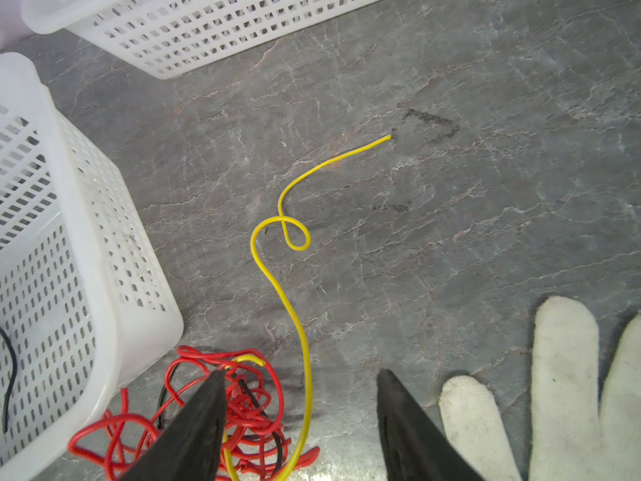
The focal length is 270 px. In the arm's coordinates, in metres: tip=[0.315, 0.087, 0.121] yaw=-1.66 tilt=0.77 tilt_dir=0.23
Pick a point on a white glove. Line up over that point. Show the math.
White glove: at (615, 445)
Going straight down, the gripper lands at: (341, 343)
Offset right in the image ~ 0.143 m
Offset up in the image ~ -0.043 m
Image right, in the arm's axes = (cos(yaw), sin(yaw)) = (cos(-1.66), sin(-1.66)) = (-0.089, -0.996)
Image up, in the arm's axes = (-sin(yaw), cos(yaw)) = (0.996, -0.089)
Move = offset right * image right + offset up * image up = 0.143 * (-0.089, -0.996) + (-0.043) * (0.996, -0.089) = (-0.056, -0.139) m
New position = tip + move = (0.315, 0.087) + (-0.056, -0.139) = (0.259, -0.052) m
Length of the move = sqrt((-0.056)**2 + (-0.139)**2) = 0.150 m
Lined up before the move (within 0.02 m)? 0.150 >= 0.02, so no
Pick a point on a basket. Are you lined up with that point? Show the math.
Basket: at (33, 256)
Going straight down, the gripper lands at: (341, 343)
Offset right in the image ~ -0.330 m
Offset up in the image ~ 0.076 m
Image right, in the arm's axes = (cos(yaw), sin(yaw)) = (cos(-1.66), sin(-1.66)) = (-0.089, -0.996)
Image up, in the arm's axes = (-sin(yaw), cos(yaw)) = (0.996, -0.089)
Move = offset right * image right + offset up * image up = -0.330 * (-0.089, -0.996) + 0.076 * (0.996, -0.089) = (0.105, 0.322) m
New position = tip + move = (0.315, 0.087) + (0.105, 0.322) = (0.420, 0.409) m
Length of the move = sqrt(0.105**2 + 0.322**2) = 0.339 m
Lined up (within 0.02 m)? 0.339 >= 0.02, so no
